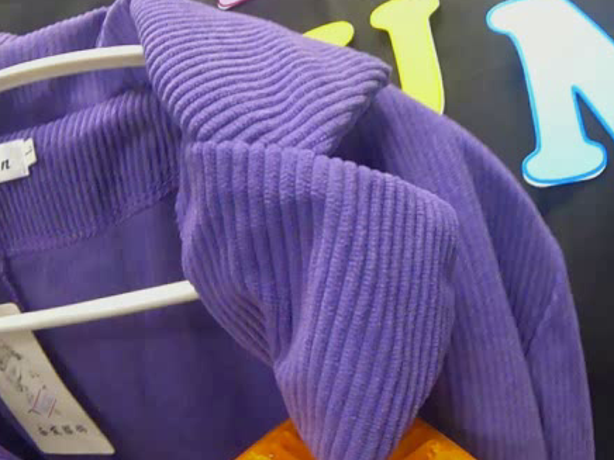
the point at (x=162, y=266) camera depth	15.9 cm.
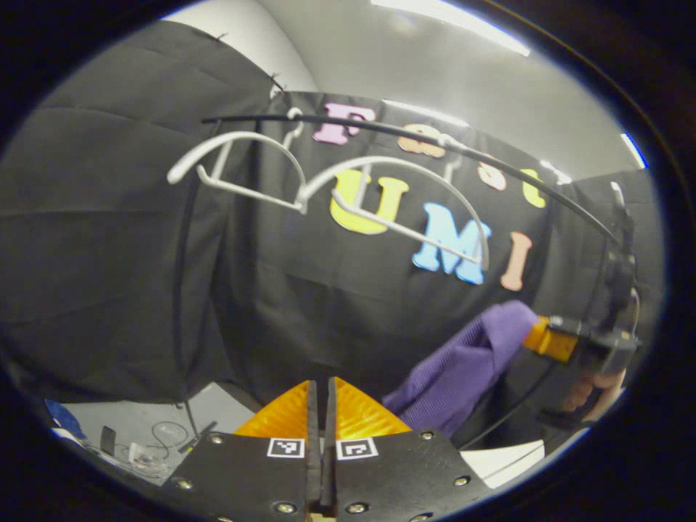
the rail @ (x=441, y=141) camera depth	29.6 cm.
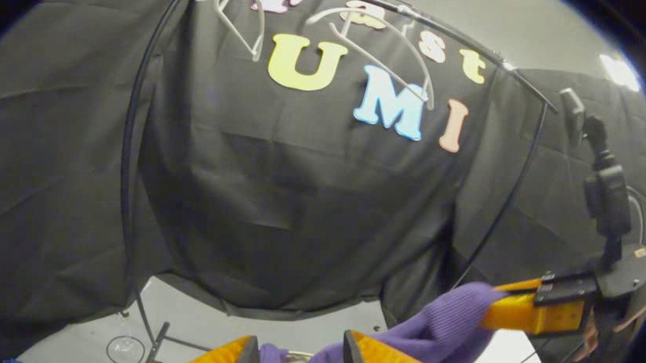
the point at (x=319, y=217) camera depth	99.9 cm.
